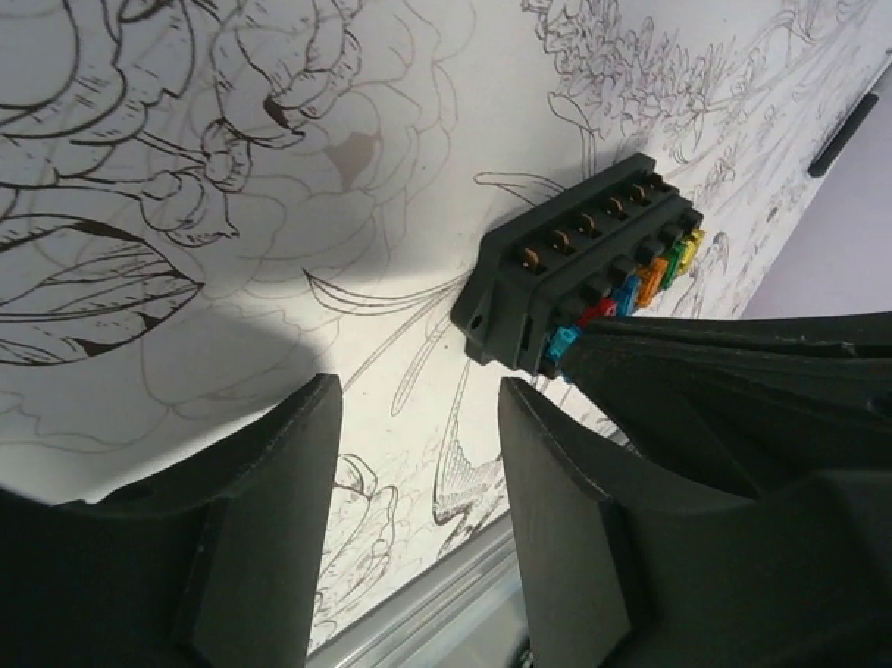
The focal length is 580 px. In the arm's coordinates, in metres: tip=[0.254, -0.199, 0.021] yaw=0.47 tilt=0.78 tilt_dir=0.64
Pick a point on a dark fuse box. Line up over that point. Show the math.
Dark fuse box: pixel (557, 267)
Spot straight below the gripper: (354, 351)
Gap right in the image ~ 0.063 m
Gap up in the image ~ 0.007 m
Image right, in the arm's axes = (cos(yaw), sin(yaw)) = (cos(0.47), sin(0.47)) = (0.892, 0.453)
Image up, in the arm's axes = (-sin(yaw), cos(yaw)) = (-0.453, 0.892)
Move = gap right * image right + gap up * image up = 0.063 * (0.892, 0.453) + 0.007 * (-0.453, 0.892) = (0.053, 0.035) m
Target = tip + move = (0.254, -0.199) + (0.053, 0.035) = (0.307, -0.164) m
Distance to move = sqrt(0.053**2 + 0.035**2) = 0.064 m
Lined up before the move (within 0.02 m)? 0.064 >= 0.02, so no
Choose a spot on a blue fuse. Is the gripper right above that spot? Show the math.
Blue fuse: pixel (625, 297)
Spot straight below the gripper: (354, 351)
Gap right in the image ~ 0.088 m
Gap up in the image ~ -0.012 m (measured parallel to the ground, though from here the point appears above the landing spot)
Image right, in the arm's axes = (cos(yaw), sin(yaw)) = (cos(0.47), sin(0.47)) = (0.892, 0.453)
Image up, in the arm's axes = (-sin(yaw), cos(yaw)) = (-0.453, 0.892)
Move = gap right * image right + gap up * image up = 0.088 * (0.892, 0.453) + (-0.012) * (-0.453, 0.892) = (0.084, 0.029) m
Target = tip + move = (0.254, -0.199) + (0.084, 0.029) = (0.338, -0.170) m
Distance to move = sqrt(0.084**2 + 0.029**2) = 0.089 m
Lined up (within 0.02 m)? 0.089 >= 0.02, so no
